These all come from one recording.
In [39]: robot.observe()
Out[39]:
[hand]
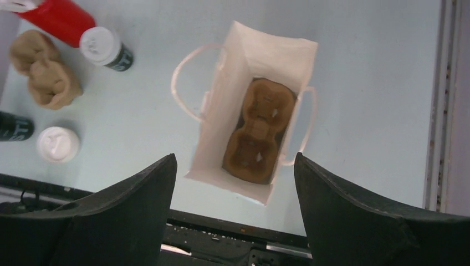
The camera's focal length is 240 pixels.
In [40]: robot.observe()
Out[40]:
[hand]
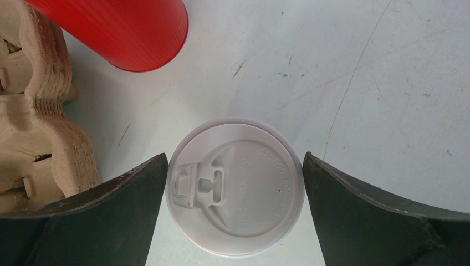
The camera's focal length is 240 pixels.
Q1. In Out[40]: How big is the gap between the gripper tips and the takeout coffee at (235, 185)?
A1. I'd put it at 0.016 m.

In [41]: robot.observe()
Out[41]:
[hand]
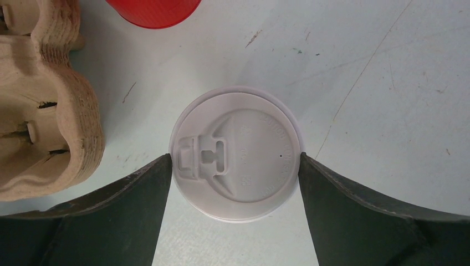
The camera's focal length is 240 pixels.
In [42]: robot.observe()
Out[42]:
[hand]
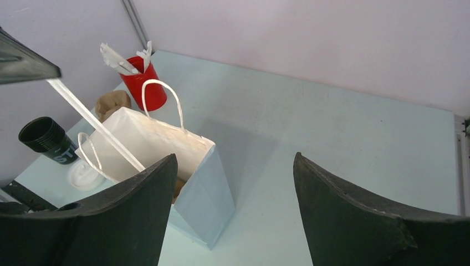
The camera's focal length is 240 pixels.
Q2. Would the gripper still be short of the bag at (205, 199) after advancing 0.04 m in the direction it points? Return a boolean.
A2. True

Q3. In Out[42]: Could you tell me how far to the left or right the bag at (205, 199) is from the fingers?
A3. Roughly 0.051 m to the left.

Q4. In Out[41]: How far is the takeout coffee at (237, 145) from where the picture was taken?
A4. 0.140 m.

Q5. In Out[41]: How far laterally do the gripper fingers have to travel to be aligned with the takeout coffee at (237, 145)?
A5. Something like 0.002 m to the right.

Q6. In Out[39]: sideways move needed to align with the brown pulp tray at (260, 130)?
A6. 0.053 m to the right, more or less.

